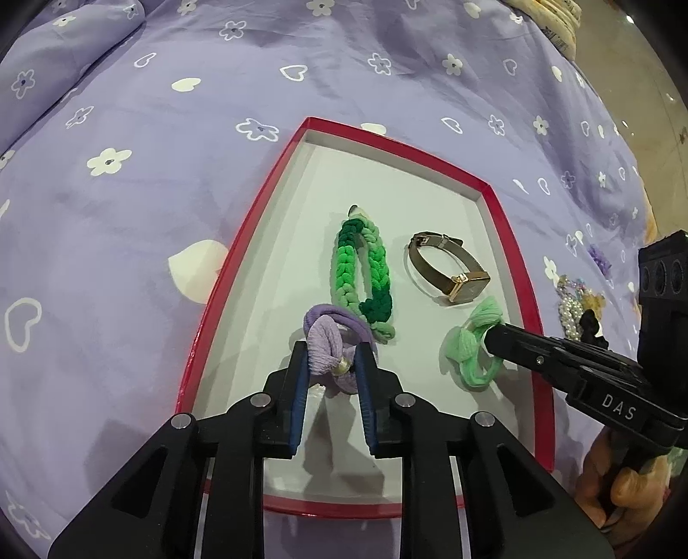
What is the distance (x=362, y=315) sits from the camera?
0.466 feet

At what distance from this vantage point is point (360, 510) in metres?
0.08

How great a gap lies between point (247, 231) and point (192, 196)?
0.06m

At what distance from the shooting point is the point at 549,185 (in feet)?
1.24

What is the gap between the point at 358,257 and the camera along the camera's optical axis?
6.77 inches

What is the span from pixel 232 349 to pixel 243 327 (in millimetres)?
13

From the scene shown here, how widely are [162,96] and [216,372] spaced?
0.30 m

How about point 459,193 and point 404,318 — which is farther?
point 459,193

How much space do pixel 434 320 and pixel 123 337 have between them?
0.608 ft

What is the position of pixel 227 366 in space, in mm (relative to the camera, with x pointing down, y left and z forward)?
(41, 51, 118)

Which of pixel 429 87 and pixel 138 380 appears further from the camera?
pixel 429 87

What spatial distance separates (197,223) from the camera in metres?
0.15

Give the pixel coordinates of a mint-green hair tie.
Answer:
(467, 348)

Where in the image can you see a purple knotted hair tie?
(320,340)

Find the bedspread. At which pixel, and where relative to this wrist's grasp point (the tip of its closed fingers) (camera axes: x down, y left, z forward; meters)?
(129,224), offset (-0.073, 0.132, 0.003)

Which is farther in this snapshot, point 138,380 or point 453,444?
point 138,380

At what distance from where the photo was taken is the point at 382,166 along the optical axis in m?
0.25

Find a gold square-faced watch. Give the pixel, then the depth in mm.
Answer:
(467, 284), 163 mm

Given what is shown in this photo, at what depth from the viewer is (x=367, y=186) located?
21.9 cm

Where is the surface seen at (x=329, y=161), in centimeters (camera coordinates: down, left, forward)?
(-11.2, 0.3, 22.5)

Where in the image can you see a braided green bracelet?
[344,267]

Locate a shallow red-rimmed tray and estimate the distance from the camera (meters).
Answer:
(224, 293), 0.120 meters

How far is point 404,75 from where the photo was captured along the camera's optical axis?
0.32 metres
